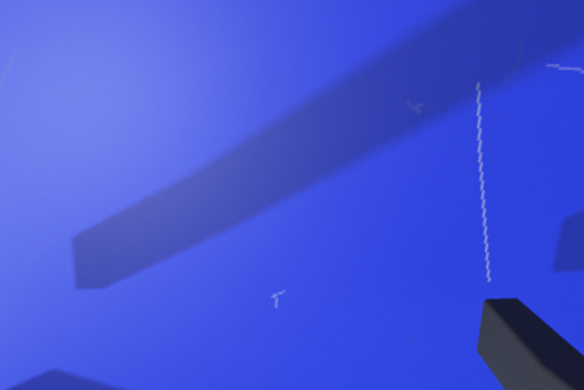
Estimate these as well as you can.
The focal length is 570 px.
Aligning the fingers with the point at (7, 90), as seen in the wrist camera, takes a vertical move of 0.047 meters up.
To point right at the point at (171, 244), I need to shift 0.014 meters to the left and 0.013 meters up.
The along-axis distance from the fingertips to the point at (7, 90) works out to 0.017 meters.
